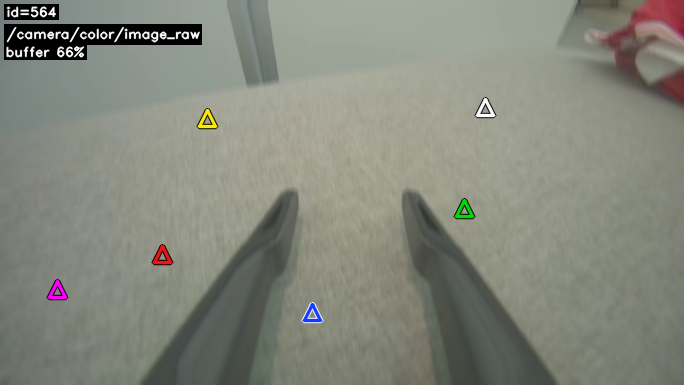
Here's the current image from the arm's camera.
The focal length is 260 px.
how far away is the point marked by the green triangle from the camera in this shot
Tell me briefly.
0.113 metres, roughly.
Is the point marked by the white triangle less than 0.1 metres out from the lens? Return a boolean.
False
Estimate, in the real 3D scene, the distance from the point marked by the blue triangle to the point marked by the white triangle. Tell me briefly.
It comes to 0.194 metres.
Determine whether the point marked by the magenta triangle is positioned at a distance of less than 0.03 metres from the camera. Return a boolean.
False
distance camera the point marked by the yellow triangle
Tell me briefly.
Looks like 0.175 metres.
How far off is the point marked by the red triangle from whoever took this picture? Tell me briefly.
Roughly 0.094 metres from the viewpoint.
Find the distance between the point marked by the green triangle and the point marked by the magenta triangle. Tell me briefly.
Estimated: 0.155 metres.
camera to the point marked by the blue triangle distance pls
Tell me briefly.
Around 0.080 metres.
